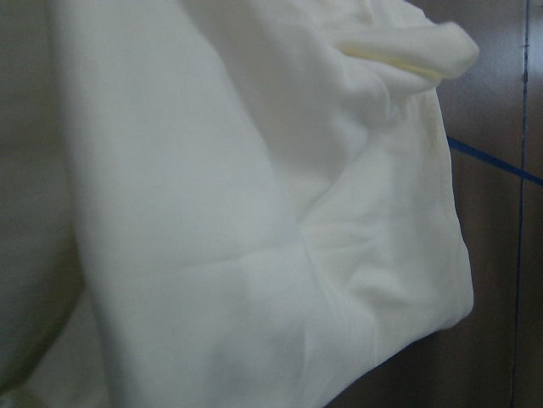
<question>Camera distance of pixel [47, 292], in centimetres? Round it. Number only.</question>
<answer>14</answer>
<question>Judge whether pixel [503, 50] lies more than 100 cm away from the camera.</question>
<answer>No.</answer>
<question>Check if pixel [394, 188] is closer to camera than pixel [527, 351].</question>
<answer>Yes.</answer>
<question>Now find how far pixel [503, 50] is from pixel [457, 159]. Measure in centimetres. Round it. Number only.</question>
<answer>20</answer>
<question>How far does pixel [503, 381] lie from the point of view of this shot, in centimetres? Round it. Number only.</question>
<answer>46</answer>
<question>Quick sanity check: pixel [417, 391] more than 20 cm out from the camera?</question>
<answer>Yes.</answer>
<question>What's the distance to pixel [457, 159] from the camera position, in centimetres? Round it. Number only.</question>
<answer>38</answer>
